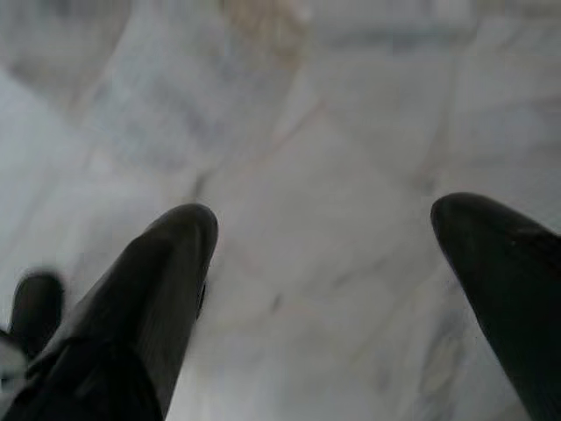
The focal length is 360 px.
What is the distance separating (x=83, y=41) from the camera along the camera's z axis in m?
0.61

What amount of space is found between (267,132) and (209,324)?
357 mm

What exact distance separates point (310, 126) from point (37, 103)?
0.48 metres

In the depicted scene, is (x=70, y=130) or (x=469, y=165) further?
(x=469, y=165)

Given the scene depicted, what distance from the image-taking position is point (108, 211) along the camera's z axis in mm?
608

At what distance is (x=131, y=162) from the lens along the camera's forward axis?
2.017 ft

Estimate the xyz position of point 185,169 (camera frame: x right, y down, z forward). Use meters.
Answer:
(-0.167, -0.066, 0.625)

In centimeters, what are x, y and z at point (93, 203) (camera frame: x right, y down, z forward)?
(-32.1, -0.6, 60.6)

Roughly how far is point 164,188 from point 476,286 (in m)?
0.59

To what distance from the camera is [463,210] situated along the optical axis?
3.64 inches

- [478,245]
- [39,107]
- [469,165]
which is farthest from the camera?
[469,165]

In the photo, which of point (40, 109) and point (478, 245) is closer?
point (478, 245)

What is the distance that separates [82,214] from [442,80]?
33.34 inches

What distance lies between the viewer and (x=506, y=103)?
0.88 m

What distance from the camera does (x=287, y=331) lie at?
0.64m

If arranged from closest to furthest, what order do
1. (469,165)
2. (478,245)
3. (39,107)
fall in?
(478,245) < (39,107) < (469,165)

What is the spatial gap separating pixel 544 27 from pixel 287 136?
757 mm

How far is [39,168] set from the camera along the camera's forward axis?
0.60 meters

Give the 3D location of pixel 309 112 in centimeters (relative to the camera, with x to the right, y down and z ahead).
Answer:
(5.7, -18.0, 67.6)

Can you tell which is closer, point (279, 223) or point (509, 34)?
point (279, 223)

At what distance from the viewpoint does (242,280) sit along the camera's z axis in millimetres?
631

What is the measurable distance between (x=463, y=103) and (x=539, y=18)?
0.29m

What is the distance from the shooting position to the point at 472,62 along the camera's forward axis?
87.5cm
